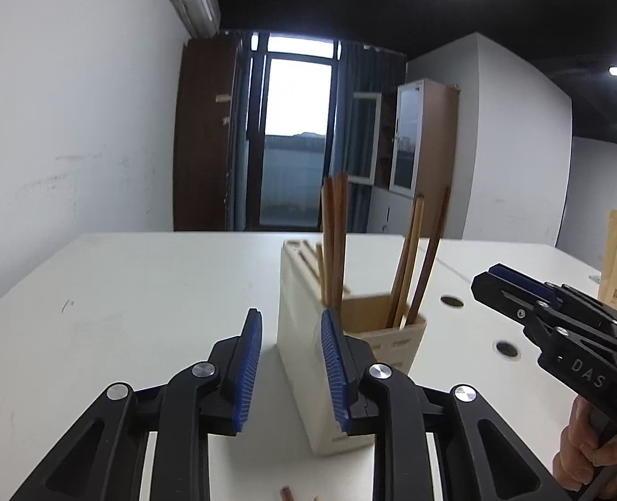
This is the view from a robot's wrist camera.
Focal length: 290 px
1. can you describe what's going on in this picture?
a gripper's black and blue fingers are in front of a cream holder with some chopstick-like sticks standing in it, all on a white table. on the right, a hand is holding another black gripper-like tool. behind the table there's a tall window or glass door with dark curtains and a cabinet with its door open.
2. I want to know how far pixel (434, 294) is from the camera. Report lengths in cm.
roughly 61 cm
3. which is deeper pixel (210, 60) or the white table seen at (123, 305)
pixel (210, 60)
4. For this image, determine the depth of pixel (412, 234). Report lengths in cm.
roughly 22 cm
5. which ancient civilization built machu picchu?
the inca built machu picchu.
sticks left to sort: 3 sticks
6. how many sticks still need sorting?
there are 3 sticks left to sort.
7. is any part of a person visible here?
yes, you can see part of someone's hand at the right edge.
8. Who's farther from the camera here, pixel (507, 103) or pixel (354, 129)?
pixel (354, 129)
